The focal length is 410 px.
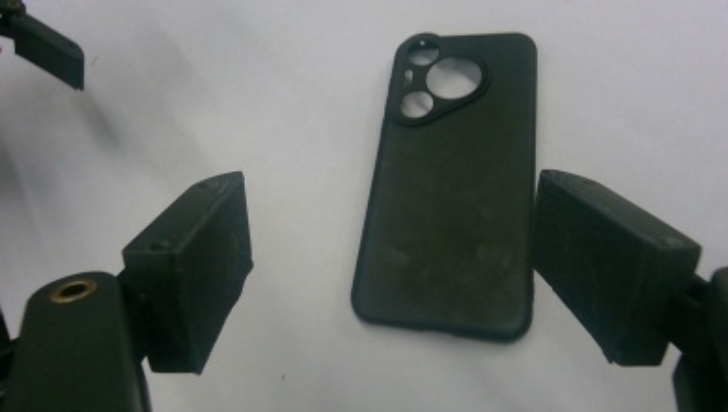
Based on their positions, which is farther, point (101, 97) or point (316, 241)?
point (101, 97)

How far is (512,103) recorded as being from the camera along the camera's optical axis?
0.20 meters

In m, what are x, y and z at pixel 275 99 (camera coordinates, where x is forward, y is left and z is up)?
(0.255, 0.056, 0.067)

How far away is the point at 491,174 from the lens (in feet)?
0.62

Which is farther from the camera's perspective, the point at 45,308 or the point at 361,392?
the point at 361,392

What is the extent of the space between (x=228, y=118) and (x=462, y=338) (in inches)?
7.50

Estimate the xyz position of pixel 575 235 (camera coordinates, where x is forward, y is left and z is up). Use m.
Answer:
(0.091, -0.047, -0.007)

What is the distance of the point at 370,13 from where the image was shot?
267 millimetres

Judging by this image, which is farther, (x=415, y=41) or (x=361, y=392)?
(x=415, y=41)

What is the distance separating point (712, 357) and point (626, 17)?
0.717 feet

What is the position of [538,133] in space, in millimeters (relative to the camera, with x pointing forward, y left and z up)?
(204, -88, 37)

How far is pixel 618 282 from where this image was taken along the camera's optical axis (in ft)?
0.26

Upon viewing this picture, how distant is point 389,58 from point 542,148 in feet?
0.35

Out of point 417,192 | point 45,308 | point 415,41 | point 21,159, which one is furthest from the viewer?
point 21,159

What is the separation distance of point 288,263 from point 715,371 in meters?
0.17

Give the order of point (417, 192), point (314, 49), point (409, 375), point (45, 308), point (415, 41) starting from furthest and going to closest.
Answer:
point (314, 49)
point (415, 41)
point (417, 192)
point (409, 375)
point (45, 308)

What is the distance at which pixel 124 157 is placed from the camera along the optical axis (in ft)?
0.88

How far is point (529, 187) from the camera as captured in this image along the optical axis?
18.6 centimetres

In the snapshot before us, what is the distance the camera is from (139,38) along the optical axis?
318 mm

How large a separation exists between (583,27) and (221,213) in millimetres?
229

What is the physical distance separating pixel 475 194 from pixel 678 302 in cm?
11.7

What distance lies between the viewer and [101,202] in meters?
0.26

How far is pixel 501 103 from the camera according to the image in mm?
205
